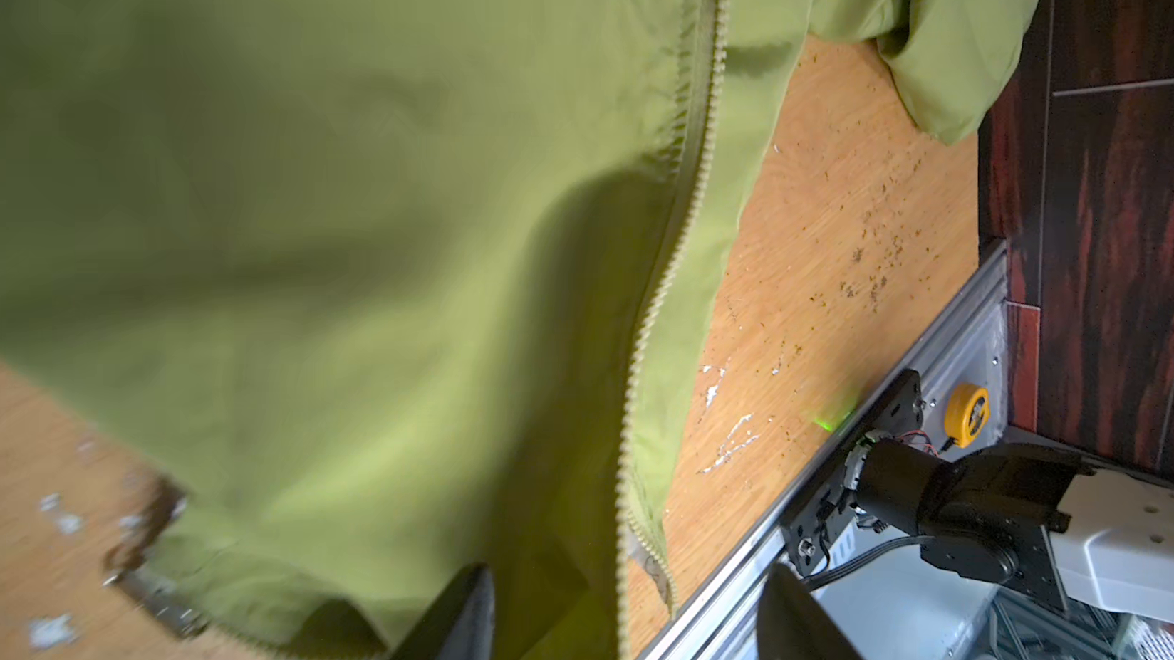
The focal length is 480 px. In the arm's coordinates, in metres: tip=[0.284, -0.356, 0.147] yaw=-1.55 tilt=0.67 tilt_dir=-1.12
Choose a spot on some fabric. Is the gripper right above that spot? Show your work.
Fabric: at (311, 147)
Going straight down, the gripper lands at: (473, 445)
Offset right in the image ≈ -0.035 m
Offset up in the image ≈ 0.086 m
Image right, in the arm's axes = (cos(yaw), sin(yaw)) = (cos(-1.55), sin(-1.55)) = (0.021, -1.000)
Image up, in the arm's axes = (-sin(yaw), cos(yaw)) = (1.000, 0.021)
Move = offset right × image right + offset up × image up = -0.035 × (0.021, -1.000) + 0.086 × (1.000, 0.021) = (0.085, 0.037) m
New position = tip + move = (0.284, -0.356) + (0.085, 0.037) = (0.369, -0.319) m
Length of the move = √(0.085² + 0.037²) = 0.093 m
Lined up (within 0.02 m)? 0.093 ≥ 0.02, so no
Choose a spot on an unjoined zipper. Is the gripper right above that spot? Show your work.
Unjoined zipper: at (715, 8)
Going straight down, the gripper lands at: (473, 445)
Offset right in the image ≈ 0.082 m
Offset up in the image ≈ 0.132 m
Image right, in the arm's axes = (cos(yaw), sin(yaw)) = (cos(-1.55), sin(-1.55)) = (0.021, -1.000)
Image up, in the arm's axes = (-sin(yaw), cos(yaw)) = (1.000, 0.021)
Move = offset right × image right + offset up × image up = 0.082 × (0.021, -1.000) + 0.132 × (1.000, 0.021) = (0.134, -0.079) m
New position = tip + move = (0.284, -0.356) + (0.134, -0.079) = (0.418, -0.435) m
Length of the move = √(0.134² + (-0.079)²) = 0.156 m
Lined up (within 0.02 m)? 0.156 ≥ 0.02, so no
